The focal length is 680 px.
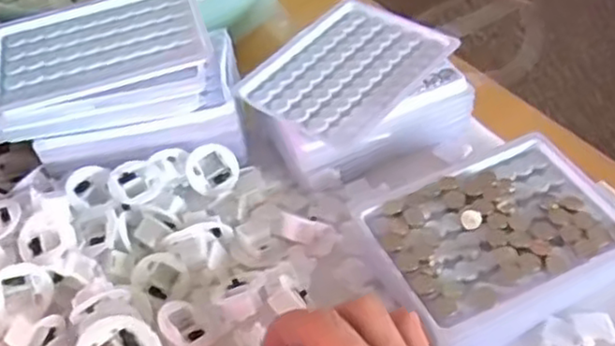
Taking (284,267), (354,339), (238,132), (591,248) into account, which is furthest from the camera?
(238,132)

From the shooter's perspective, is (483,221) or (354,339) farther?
(483,221)

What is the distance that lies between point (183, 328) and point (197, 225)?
62 mm

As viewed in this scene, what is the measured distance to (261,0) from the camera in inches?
21.72

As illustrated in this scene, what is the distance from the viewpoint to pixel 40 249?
379 mm

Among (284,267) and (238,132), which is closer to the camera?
(284,267)

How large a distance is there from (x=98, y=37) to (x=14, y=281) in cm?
15.9

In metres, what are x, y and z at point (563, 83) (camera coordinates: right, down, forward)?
(0.599, -0.209, 1.611)

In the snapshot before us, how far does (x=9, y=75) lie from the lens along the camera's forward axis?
0.410 m

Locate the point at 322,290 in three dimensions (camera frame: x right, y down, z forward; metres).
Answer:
(0.009, 0.068, 0.393)

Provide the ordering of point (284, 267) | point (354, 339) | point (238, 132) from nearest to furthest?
1. point (354, 339)
2. point (284, 267)
3. point (238, 132)

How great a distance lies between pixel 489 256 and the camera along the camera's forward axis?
0.356 metres

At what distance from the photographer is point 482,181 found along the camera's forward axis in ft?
1.289

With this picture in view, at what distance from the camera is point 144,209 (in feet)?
1.344

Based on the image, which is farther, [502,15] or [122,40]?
[502,15]

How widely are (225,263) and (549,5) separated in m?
1.589

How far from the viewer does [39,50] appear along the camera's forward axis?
0.423 meters

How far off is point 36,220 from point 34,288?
4.1 centimetres

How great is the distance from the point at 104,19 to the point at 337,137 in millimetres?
170

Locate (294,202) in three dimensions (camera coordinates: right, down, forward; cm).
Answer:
(-0.9, 2.0, 44.9)

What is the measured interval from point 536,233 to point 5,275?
0.284m

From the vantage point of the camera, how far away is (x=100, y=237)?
1.290 feet

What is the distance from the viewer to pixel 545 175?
39.6 centimetres
